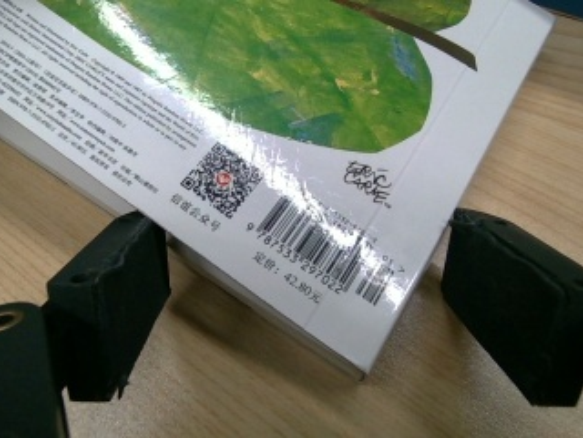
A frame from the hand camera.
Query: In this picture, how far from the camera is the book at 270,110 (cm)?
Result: about 10.5 cm
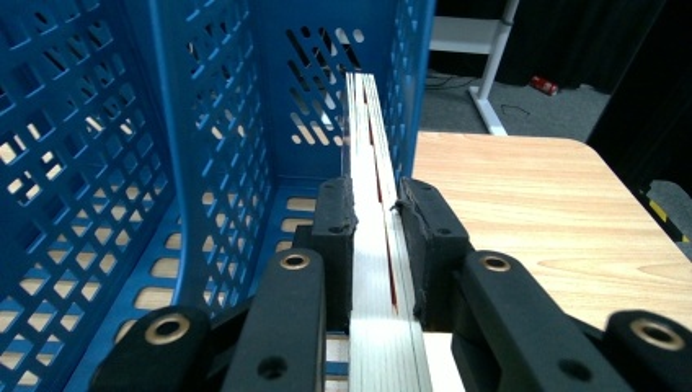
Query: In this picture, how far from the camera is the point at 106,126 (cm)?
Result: about 20.5 cm
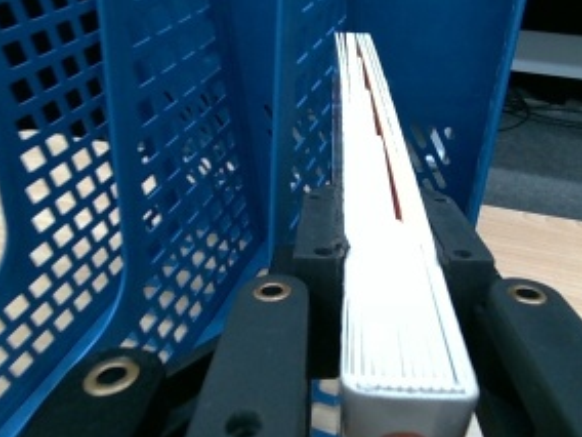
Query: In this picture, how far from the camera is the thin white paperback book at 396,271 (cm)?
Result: about 7.4 cm
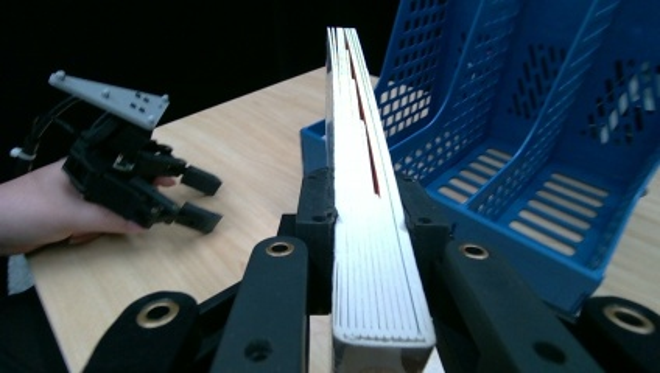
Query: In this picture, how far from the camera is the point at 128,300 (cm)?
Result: about 28.2 cm
